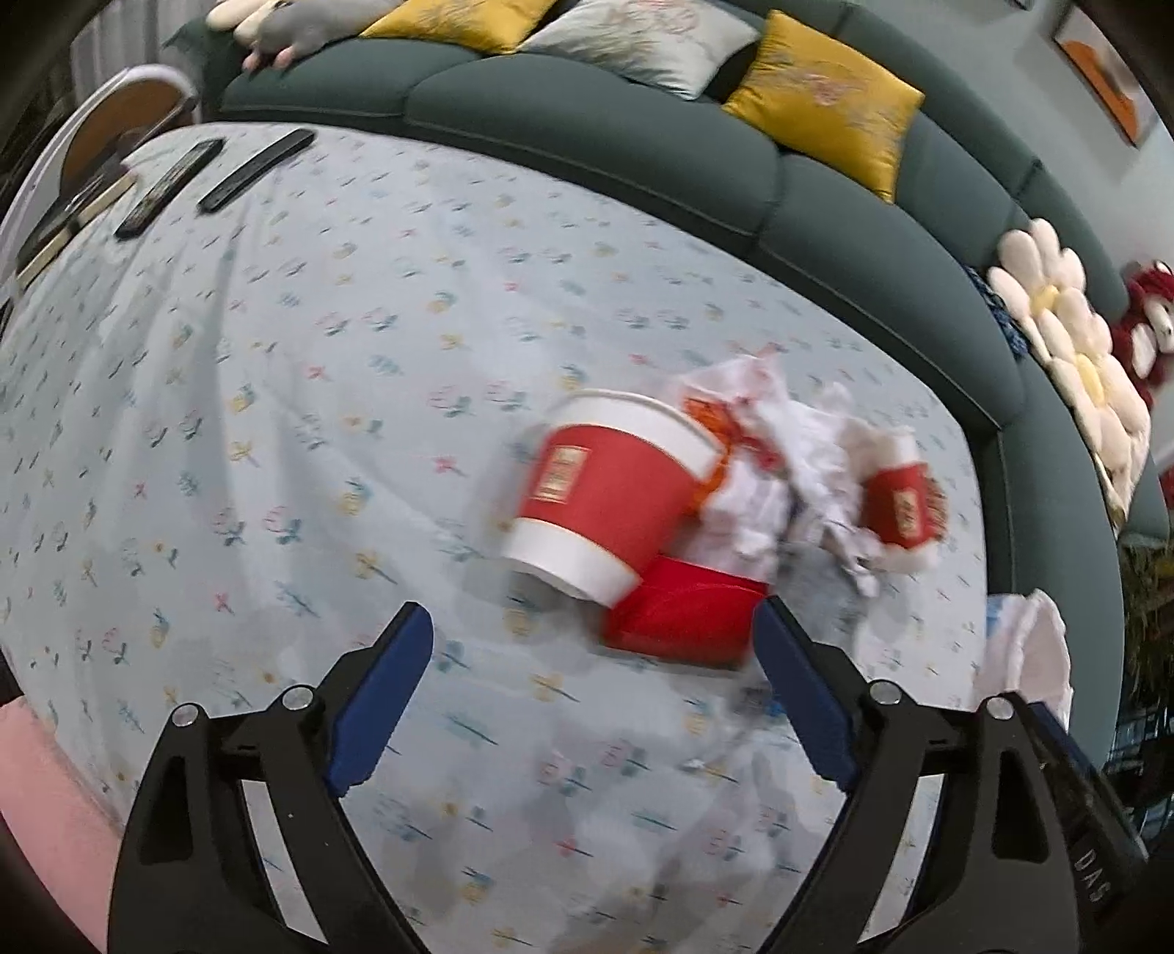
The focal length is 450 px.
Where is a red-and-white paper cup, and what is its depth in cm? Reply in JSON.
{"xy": [621, 465], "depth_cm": 18.6}
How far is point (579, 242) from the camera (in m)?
0.318
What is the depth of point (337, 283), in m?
0.247
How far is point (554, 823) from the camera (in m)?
0.157
